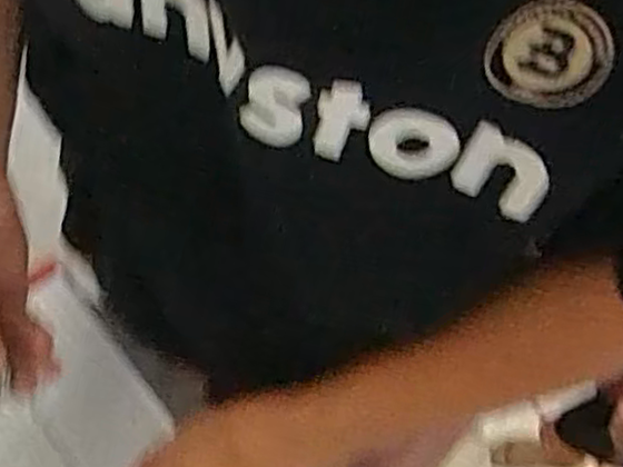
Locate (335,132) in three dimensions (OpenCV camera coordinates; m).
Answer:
(0.008, -0.040, 0.318)

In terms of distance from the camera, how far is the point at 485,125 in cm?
31.1

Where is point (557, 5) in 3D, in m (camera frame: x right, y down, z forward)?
(0.079, -0.073, 0.266)

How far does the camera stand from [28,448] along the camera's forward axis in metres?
0.534

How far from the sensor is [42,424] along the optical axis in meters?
0.538

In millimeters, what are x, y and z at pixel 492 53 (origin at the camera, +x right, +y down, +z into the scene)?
(62, -62, 283)

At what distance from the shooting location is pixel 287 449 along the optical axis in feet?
1.381

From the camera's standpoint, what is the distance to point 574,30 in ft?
0.882

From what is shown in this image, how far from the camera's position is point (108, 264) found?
546 millimetres

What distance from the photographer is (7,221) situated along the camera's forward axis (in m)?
0.426

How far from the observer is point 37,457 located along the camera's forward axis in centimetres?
53.3

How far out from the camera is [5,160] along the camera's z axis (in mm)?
440
